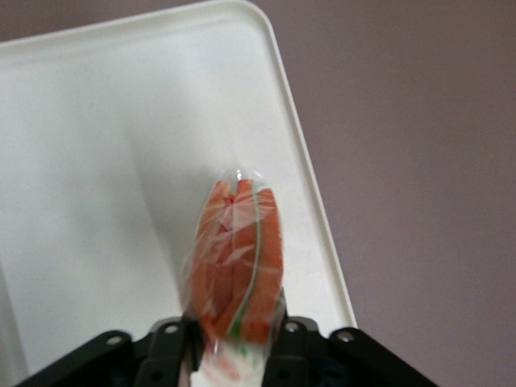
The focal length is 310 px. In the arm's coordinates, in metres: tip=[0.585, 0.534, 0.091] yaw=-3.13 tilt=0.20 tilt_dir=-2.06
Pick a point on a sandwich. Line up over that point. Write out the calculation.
Sandwich: pixel (239, 258)
Where the gripper would land: (242, 300)
Offset right in the image ~ -0.002 m
Offset up in the image ~ 0.024 m
Image right, in the arm's axes = (cos(yaw), sin(yaw)) = (cos(-3.13), sin(-3.13)) = (-1.000, -0.012)
Image up, in the arm's axes = (-sin(yaw), cos(yaw)) = (0.012, -1.000)
Move = offset right * image right + offset up * image up = -0.002 * (-1.000, -0.012) + 0.024 * (0.012, -1.000) = (0.002, -0.024) m
Target = tip + move = (0.585, 0.534) + (0.002, -0.024) = (0.587, 0.510) m
Distance to move = sqrt(0.002**2 + (-0.024)**2) = 0.024 m
Lined up before the move (within 0.02 m)? 0.024 >= 0.02, so no
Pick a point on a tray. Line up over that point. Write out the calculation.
Tray: pixel (97, 161)
Where the gripper would land: (242, 300)
Offset right in the image ~ -0.110 m
Offset up in the image ~ 0.085 m
Image right, in the arm's axes = (cos(yaw), sin(yaw)) = (cos(-3.13), sin(-3.13)) = (-1.000, -0.012)
Image up, in the arm's axes = (-sin(yaw), cos(yaw)) = (0.012, -1.000)
Move = offset right * image right + offset up * image up = -0.110 * (-1.000, -0.012) + 0.085 * (0.012, -1.000) = (0.111, -0.084) m
Target = tip + move = (0.585, 0.534) + (0.111, -0.084) = (0.696, 0.450) m
Distance to move = sqrt(0.111**2 + (-0.084)**2) = 0.139 m
Lined up before the move (within 0.02 m)? 0.139 >= 0.02, so no
